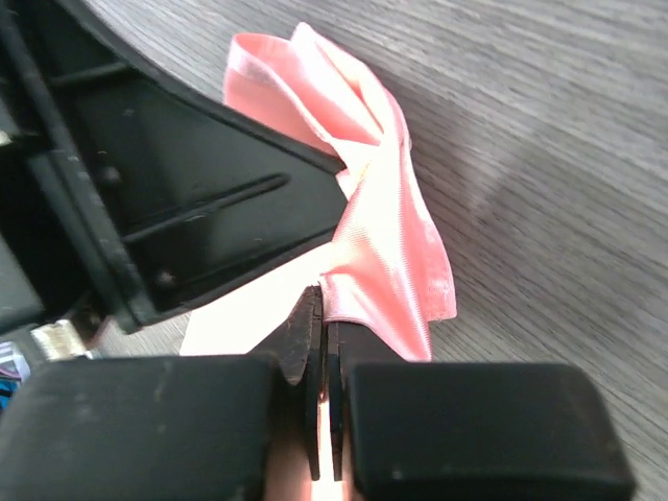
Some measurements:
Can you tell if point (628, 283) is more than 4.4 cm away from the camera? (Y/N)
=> Y
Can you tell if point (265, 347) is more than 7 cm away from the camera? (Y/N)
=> Y
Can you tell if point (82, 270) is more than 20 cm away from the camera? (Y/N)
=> N
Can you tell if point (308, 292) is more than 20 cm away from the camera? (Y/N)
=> N
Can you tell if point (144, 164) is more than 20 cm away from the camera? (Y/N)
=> N
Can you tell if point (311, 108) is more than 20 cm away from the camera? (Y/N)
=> N
